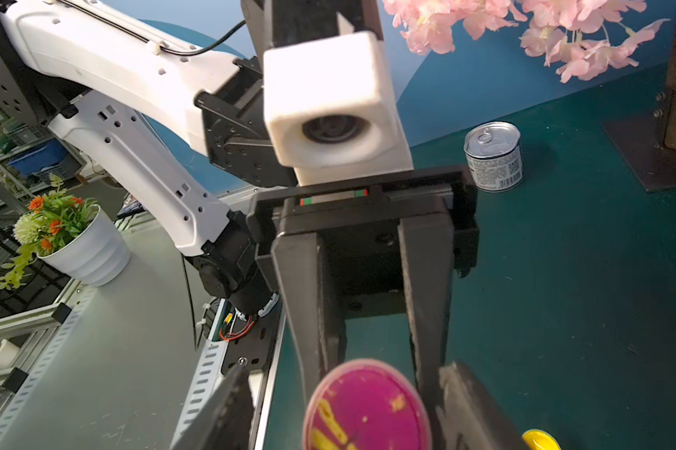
If the wrist camera were rolled a full turn about its viewing axis before the shot, which side of the lid at (366, 424) would the tin can at (492, 141) appear on, left or right?
right

If the tin can at (492, 141) and the lid at (366, 424) were both pushed rightward across the camera's view, which of the tin can at (492, 141) or the lid at (366, 424) would be in the lead?
the tin can

Does the tin can at (492, 141) fail to be farther from the camera than the lid at (366, 424)?
no

